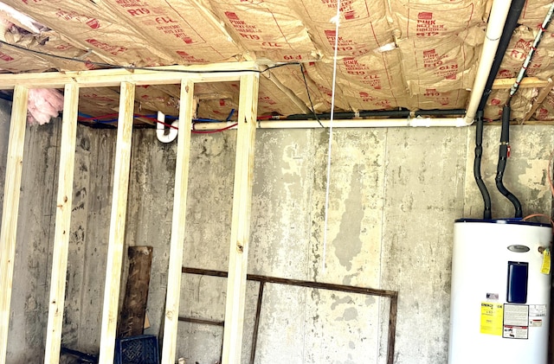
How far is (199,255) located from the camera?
3598 millimetres

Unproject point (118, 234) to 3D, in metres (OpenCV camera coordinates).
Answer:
(-0.86, 0.28, 2.20)

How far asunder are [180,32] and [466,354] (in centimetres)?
237

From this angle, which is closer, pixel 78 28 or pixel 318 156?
pixel 78 28

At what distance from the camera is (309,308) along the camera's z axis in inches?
129

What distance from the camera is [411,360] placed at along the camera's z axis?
301 cm

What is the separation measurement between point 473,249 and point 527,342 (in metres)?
0.57

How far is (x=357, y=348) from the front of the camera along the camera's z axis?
3.13 m

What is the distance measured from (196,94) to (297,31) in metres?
1.22

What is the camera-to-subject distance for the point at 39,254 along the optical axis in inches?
126

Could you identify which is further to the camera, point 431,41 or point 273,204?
point 273,204

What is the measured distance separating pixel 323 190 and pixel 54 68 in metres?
2.05

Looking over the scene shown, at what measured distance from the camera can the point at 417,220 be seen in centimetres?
310

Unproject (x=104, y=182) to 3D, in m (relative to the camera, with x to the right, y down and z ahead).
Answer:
(-1.63, 0.00, 3.84)

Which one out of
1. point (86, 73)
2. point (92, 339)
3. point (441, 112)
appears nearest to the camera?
point (86, 73)

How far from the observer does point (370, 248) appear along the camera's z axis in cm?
318

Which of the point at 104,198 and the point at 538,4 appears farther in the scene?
the point at 104,198

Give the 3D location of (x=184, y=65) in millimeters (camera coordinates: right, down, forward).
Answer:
(-497, -630, 2199)

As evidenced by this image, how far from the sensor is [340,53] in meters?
1.98

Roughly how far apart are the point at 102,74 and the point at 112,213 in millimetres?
800

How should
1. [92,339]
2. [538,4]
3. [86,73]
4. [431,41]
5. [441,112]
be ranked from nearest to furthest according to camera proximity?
[538,4] → [431,41] → [86,73] → [441,112] → [92,339]

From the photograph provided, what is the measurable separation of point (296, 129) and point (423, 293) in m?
1.62

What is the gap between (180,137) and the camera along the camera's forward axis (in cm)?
217
